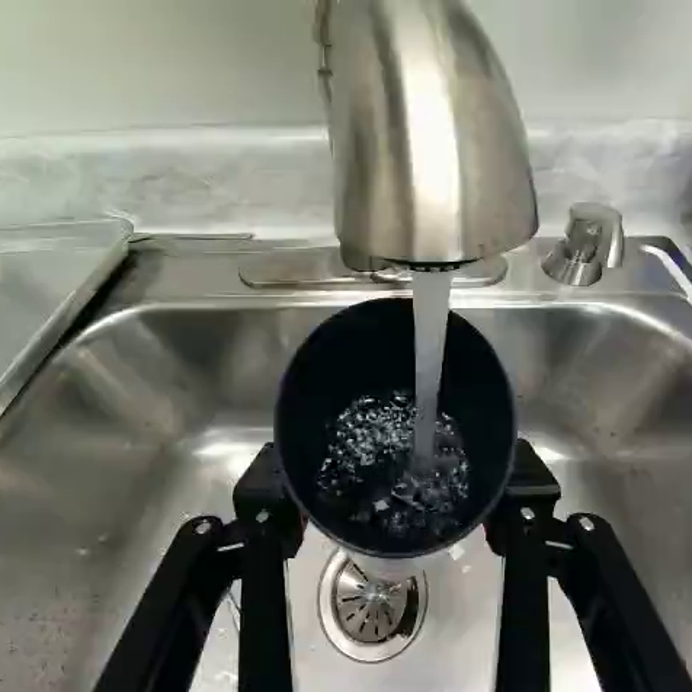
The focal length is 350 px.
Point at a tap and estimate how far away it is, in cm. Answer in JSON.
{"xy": [433, 192], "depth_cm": 7.7}
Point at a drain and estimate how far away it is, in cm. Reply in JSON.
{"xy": [372, 617], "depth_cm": 35.0}
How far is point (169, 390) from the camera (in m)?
0.384
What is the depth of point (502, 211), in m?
0.077
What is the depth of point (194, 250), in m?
0.376
